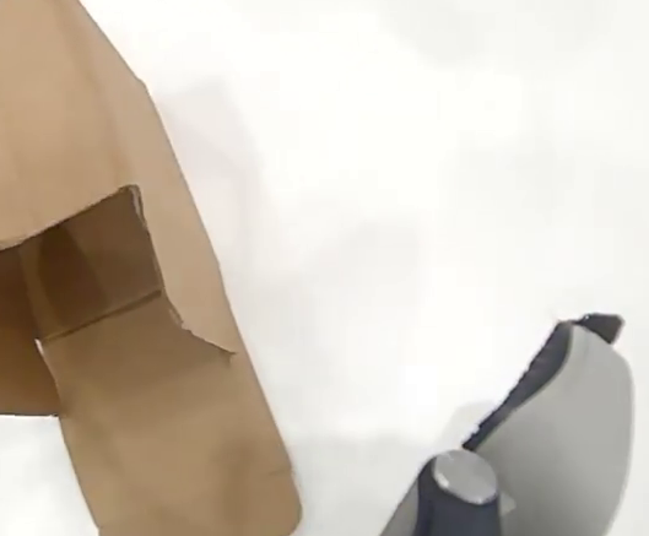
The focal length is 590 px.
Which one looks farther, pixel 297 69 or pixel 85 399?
pixel 297 69

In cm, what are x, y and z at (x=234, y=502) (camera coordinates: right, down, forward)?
(-3.2, 8.3, 20.4)

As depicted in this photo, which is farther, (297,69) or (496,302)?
(297,69)

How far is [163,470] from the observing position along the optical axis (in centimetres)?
20.8

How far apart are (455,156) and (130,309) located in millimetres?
133

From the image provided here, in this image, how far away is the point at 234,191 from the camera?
0.233 metres

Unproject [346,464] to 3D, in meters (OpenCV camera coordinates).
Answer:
(0.006, 0.067, 0.205)

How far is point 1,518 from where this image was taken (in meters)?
0.216

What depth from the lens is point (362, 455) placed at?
20.6 centimetres

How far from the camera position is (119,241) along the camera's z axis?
22.7 cm

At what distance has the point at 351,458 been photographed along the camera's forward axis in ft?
0.675

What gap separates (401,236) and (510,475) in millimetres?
142

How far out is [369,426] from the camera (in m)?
0.208

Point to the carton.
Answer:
[10, 169]

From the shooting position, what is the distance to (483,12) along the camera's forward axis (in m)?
0.240

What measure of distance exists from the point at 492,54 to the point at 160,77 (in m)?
0.130

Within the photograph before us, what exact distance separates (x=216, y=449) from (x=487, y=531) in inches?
5.77
